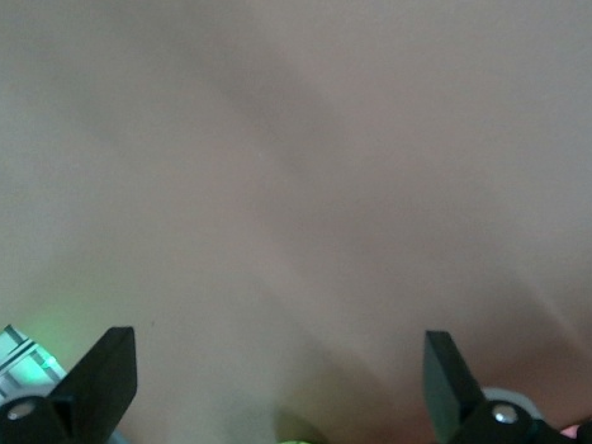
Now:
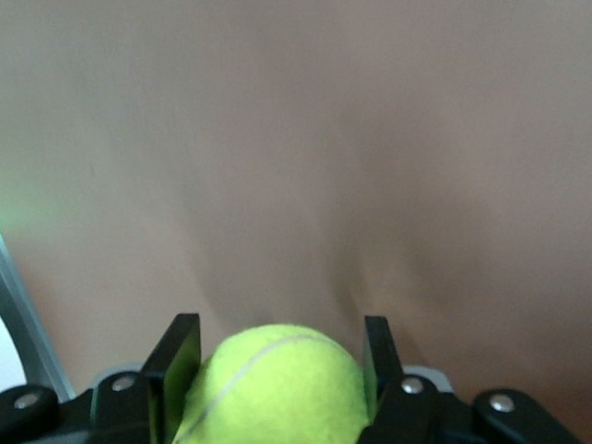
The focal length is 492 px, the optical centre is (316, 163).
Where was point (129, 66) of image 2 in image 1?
[171, 253]
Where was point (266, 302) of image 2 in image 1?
[300, 380]
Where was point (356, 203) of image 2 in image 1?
[347, 313]
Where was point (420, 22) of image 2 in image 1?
[365, 213]
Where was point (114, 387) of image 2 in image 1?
on the gripper
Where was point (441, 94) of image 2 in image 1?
[385, 249]
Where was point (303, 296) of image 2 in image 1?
[324, 371]
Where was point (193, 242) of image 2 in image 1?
[240, 355]
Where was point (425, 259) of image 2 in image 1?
[395, 336]
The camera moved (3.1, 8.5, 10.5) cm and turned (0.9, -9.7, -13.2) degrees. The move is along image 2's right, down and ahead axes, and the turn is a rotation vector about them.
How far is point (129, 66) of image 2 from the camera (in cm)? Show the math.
Same point in image 1: (171, 253)
Lens distortion: small
Corrected for the turn = (171, 253) rotated by (-0.9, 9.7, 13.2) degrees = (240, 233)
Parallax in y = 233 - 66 = 167 px
Pixels from centre = 233 - 163 = 70 px
Depth = (focal length × move down - pixels from centre × move ahead) / parallax = (492 × 8.5 - 70 × 10.5) / 167 = (4182 - 735) / 167 = 3447 / 167 = 20.6 cm
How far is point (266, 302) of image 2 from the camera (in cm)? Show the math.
Same point in image 1: (300, 380)
Lens distortion: small
Corrected for the turn = (300, 380) rotated by (-0.9, 9.7, 13.2) degrees = (332, 389)
Parallax in y = 389 - 302 = 87 px
Pixels from centre = 389 - 163 = 226 px
Depth = (focal length × move down - pixels from centre × move ahead) / parallax = (492 × 8.5 - 226 × 10.5) / 87 = (4182 - 2373) / 87 = 1809 / 87 = 20.8 cm
